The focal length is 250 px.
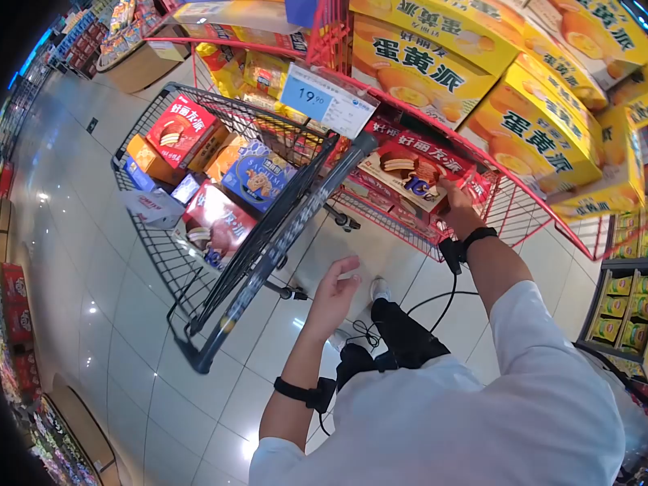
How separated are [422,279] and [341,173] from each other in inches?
40.36

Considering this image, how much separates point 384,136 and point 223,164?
1.891ft

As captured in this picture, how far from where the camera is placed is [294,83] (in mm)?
327

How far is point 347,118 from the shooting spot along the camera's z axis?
1.141ft

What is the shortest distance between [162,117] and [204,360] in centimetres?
84.4

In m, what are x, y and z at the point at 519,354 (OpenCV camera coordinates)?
(0.210, 0.122, 0.188)

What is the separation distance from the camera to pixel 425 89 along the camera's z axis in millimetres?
345

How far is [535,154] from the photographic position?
0.296 meters

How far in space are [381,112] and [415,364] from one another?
0.805 m

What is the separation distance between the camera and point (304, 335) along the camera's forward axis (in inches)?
14.78

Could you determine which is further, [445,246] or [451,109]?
[445,246]

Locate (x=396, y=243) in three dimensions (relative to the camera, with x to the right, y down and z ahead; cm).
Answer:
(37.3, 0.0, 124.6)

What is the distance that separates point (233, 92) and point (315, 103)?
699 mm

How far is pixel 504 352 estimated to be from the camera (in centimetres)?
21.8

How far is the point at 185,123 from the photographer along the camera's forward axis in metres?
0.692

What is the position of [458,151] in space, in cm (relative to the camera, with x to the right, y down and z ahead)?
(35.0, -25.0, 55.9)

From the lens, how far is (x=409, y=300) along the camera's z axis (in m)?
1.222

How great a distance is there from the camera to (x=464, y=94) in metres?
0.298

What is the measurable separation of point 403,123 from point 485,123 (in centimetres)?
48.1
